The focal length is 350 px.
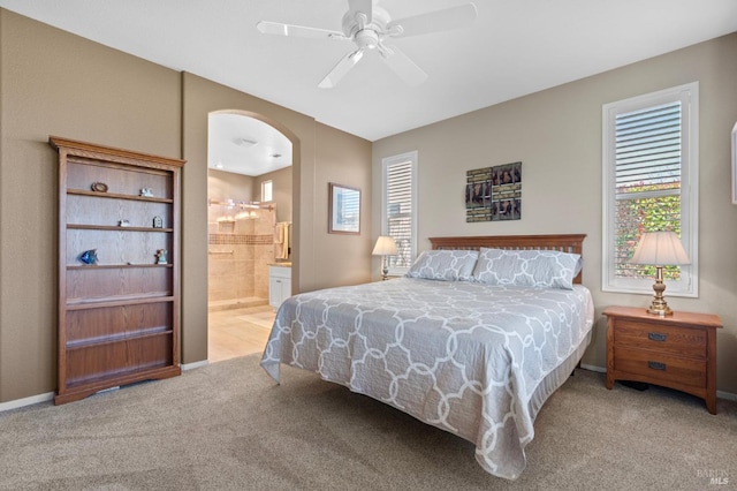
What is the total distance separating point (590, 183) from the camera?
3.27 metres

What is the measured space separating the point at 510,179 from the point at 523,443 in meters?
2.96

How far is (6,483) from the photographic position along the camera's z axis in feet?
5.36

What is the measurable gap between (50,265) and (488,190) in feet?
13.4

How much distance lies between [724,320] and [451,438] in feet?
7.83

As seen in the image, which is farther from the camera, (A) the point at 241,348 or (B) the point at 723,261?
(A) the point at 241,348

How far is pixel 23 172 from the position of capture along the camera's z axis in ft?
8.13

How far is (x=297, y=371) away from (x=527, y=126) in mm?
3397

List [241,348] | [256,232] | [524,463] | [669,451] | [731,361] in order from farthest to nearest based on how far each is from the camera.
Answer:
1. [256,232]
2. [241,348]
3. [731,361]
4. [669,451]
5. [524,463]

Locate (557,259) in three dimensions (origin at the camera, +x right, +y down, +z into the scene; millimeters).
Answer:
(1703, 129, 3109)

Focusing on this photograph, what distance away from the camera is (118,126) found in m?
2.88

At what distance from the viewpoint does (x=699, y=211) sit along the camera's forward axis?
273 centimetres

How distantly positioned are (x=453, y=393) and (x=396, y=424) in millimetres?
707

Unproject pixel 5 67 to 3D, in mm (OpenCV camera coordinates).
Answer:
(-2520, -1234, 2398)

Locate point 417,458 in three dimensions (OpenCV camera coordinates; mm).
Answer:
(260, 1129, 1837)

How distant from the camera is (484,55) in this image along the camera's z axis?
291 cm

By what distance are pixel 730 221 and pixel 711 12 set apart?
1496 millimetres

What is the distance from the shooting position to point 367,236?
5.20m

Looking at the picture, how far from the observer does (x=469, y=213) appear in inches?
163

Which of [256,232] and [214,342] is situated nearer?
[214,342]

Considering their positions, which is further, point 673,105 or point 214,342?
point 214,342

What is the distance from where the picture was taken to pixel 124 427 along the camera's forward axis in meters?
2.15

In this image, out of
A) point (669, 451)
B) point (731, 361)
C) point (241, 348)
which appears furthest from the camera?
point (241, 348)
